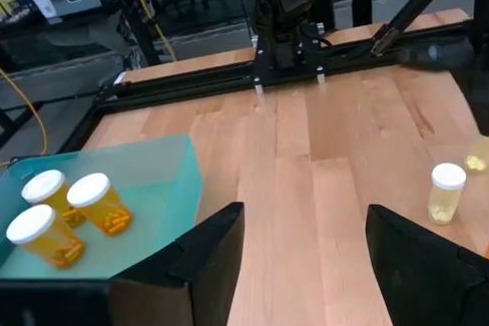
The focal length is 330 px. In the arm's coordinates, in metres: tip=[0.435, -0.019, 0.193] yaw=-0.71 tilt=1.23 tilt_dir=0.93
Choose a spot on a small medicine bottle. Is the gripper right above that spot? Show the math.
Small medicine bottle: pixel (449, 175)
Where the gripper would land: below the picture
Gap right in the picture: about 0.118 m
Gap up in the picture: about 0.140 m
Picture right, in the arm's axes = (cos(yaw), sin(yaw)) = (cos(-0.71), sin(-0.71)) = (0.758, -0.652)
Picture up, in the arm's axes = (-sin(yaw), cos(yaw)) = (0.652, 0.758)
Move = gap right * picture right + gap up * picture up = 0.118 * (0.758, -0.652) + 0.140 * (0.652, 0.758) = (0.181, 0.029) m
New position = tip + move = (0.435, -0.019) + (0.181, 0.029) = (0.616, 0.010) m
Length of the move = sqrt(0.181^2 + 0.029^2) = 0.183 m
Lined up (within 0.02 m)? 0.183 >= 0.02, so no
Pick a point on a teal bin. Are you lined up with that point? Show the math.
Teal bin: pixel (150, 169)
Where the gripper would land: below the picture
Gap right in the picture: about -0.211 m
Gap up in the picture: about 0.252 m
Picture right, in the arm's axes = (cos(yaw), sin(yaw)) = (cos(-0.71), sin(-0.71)) = (0.758, -0.652)
Picture up, in the arm's axes = (-sin(yaw), cos(yaw)) = (0.652, 0.758)
Move = gap right * picture right + gap up * picture up = -0.211 * (0.758, -0.652) + 0.252 * (0.652, 0.758) = (0.004, 0.329) m
New position = tip + move = (0.435, -0.019) + (0.004, 0.329) = (0.439, 0.310) m
Length of the move = sqrt(0.004^2 + 0.329^2) = 0.329 m
Lined up (within 0.02 m)? 0.329 >= 0.02, so no
